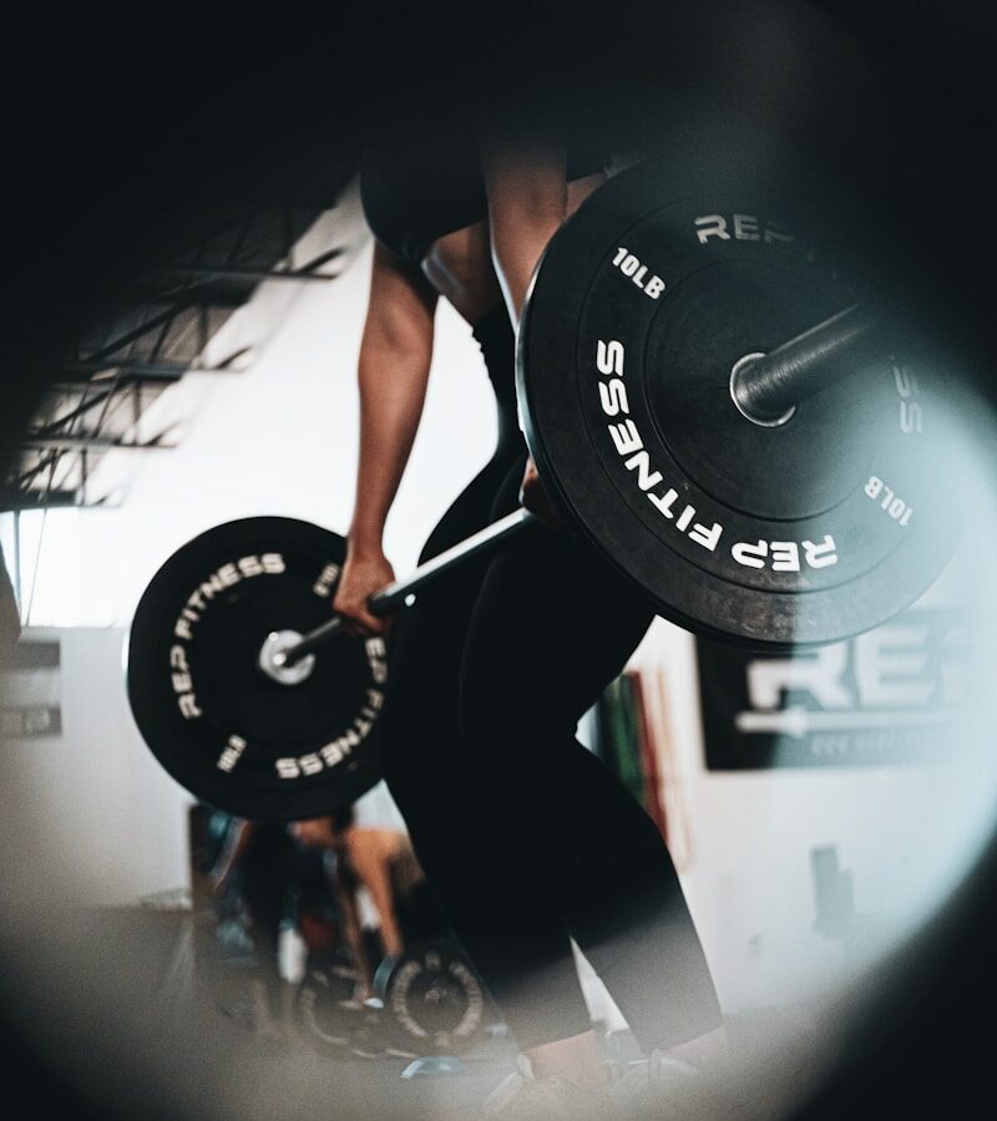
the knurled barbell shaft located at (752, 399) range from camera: 1.87 m
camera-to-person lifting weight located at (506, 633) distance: 2.05 m
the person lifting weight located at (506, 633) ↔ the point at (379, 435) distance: 0.52 m
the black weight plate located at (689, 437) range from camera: 1.84 m
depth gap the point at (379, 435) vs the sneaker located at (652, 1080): 0.45 m
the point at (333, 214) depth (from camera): 2.98 m
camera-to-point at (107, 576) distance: 2.70 m
